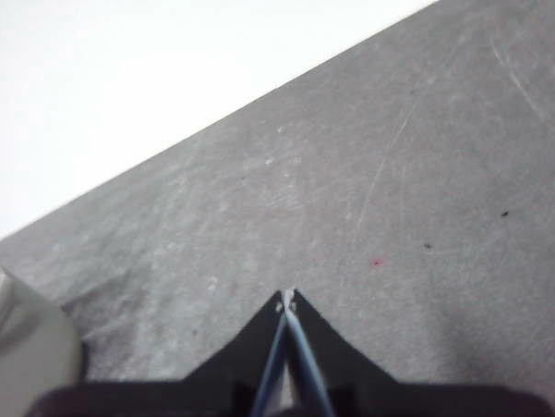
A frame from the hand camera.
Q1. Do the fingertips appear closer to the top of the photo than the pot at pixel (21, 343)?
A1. yes

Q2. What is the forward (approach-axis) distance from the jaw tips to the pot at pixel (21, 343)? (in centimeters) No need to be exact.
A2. 14

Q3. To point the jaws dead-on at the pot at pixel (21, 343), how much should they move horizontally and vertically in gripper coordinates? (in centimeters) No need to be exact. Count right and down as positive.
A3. -19, 12

